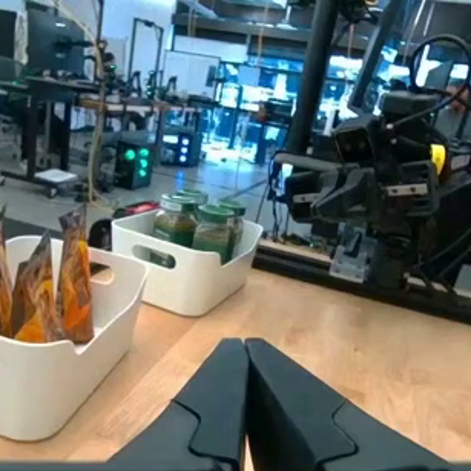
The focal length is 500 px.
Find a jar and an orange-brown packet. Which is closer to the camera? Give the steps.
Jar: pixel (212, 237), depth ≈ 60.2 cm
Orange-brown packet: pixel (75, 270), depth ≈ 43.6 cm
Compare the depths: 43.6 < 60.2
Closer: orange-brown packet
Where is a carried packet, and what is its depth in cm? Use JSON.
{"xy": [34, 312], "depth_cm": 32.6}
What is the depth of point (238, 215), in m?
0.631
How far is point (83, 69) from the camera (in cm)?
440.8
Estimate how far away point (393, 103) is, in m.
0.585
